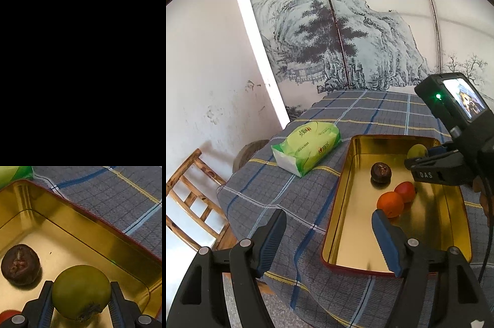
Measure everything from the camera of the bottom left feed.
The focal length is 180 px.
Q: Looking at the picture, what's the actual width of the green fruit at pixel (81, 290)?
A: 0.037 metres
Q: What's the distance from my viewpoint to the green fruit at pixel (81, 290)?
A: 0.099 metres
